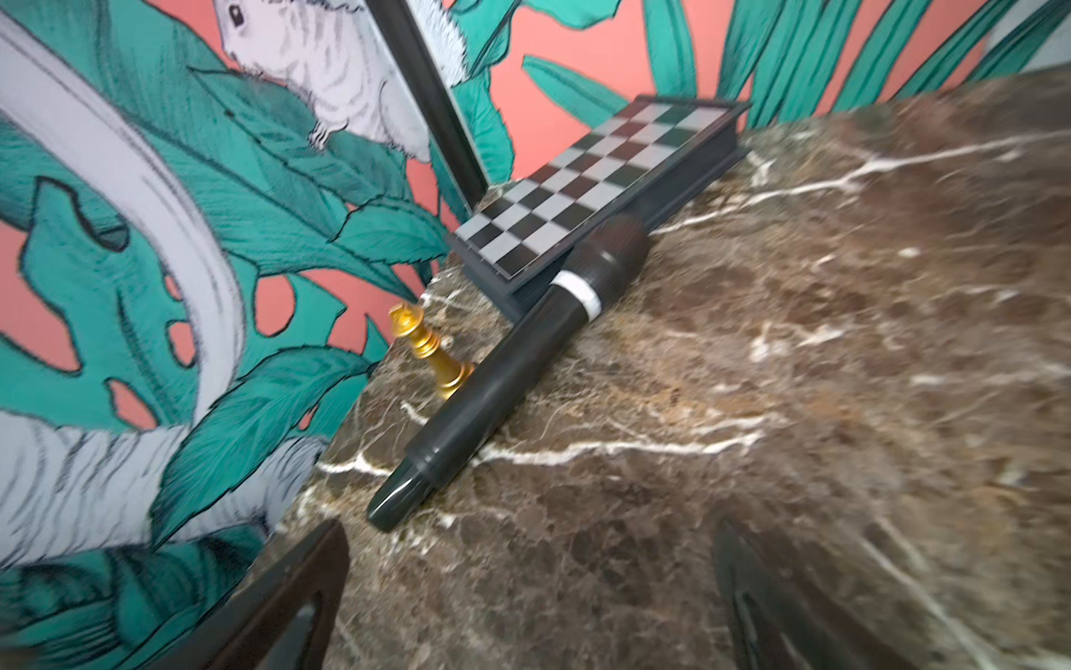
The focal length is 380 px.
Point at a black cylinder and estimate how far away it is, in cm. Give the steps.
Pixel: (509, 358)
Edges: (379, 529), (640, 222)
Size in the image = √((640 − 379)² + (529 − 222)²) = 403 px
Physical size ≈ 23.3 cm
Distance = focal length × physical size / size in the image = 380 × 23.3 / 403 = 22.0 cm
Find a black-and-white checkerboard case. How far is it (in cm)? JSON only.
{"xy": [592, 191], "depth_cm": 30.0}
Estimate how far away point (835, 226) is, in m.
0.234
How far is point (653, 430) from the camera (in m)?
0.195
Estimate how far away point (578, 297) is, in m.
0.233
